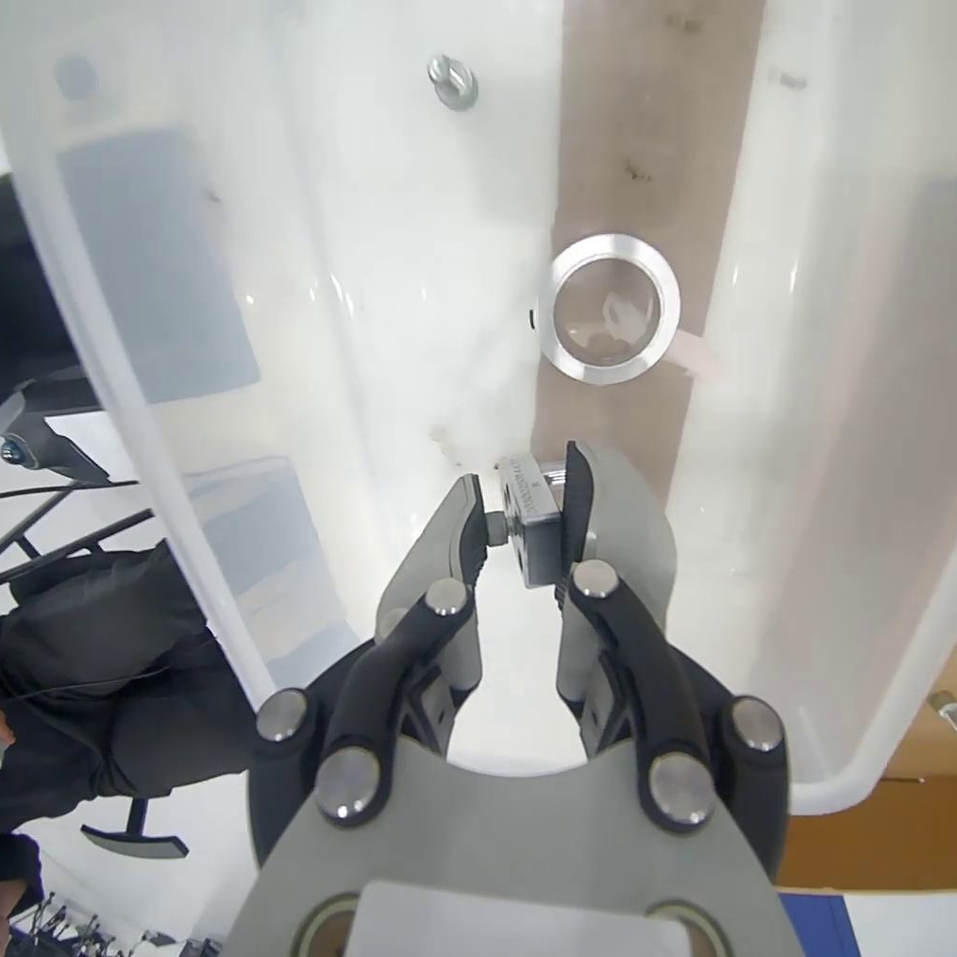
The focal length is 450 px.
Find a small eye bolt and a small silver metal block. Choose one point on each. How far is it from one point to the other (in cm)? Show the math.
Small eye bolt: pixel (452, 82), depth ≈ 13.7 cm
Small silver metal block: pixel (536, 535), depth ≈ 11.8 cm
Offset across the image ≈ 14.2 cm
Depth offset = 13.7 - 11.8 = 1.9 cm
Total distance = √(offset across the image² + depth offset²) = √(14.2² + 1.9²) = 14.3 cm
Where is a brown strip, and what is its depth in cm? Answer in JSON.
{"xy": [646, 142], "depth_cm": 13.9}
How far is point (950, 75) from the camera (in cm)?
12.0
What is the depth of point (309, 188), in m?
0.155
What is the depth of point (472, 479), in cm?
12.2
